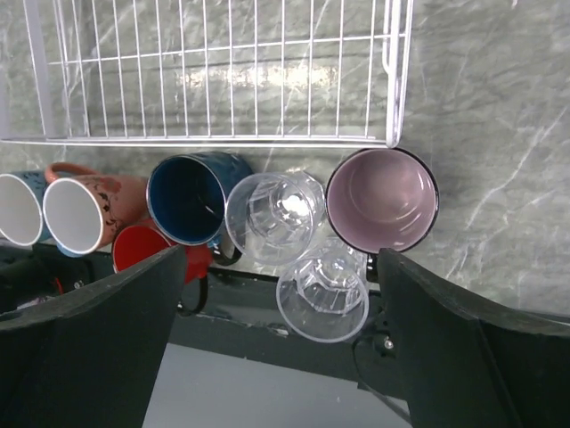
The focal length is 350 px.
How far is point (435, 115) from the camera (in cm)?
32.9
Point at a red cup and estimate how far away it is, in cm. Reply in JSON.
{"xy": [139, 241], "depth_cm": 39.5}
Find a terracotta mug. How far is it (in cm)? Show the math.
Location: (87, 205)
Edge pixels: (93, 251), (97, 172)
Apparent size = √((97 - 93)² + (251 - 172)²) = 79 px
True size ≈ 8.6 cm
Distance from the camera = focal length × true size / apparent size = 350 × 8.6 / 79 = 38.1 cm
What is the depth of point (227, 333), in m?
0.460
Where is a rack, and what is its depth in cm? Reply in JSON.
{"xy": [147, 73], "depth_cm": 41.1}
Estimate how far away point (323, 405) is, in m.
0.441
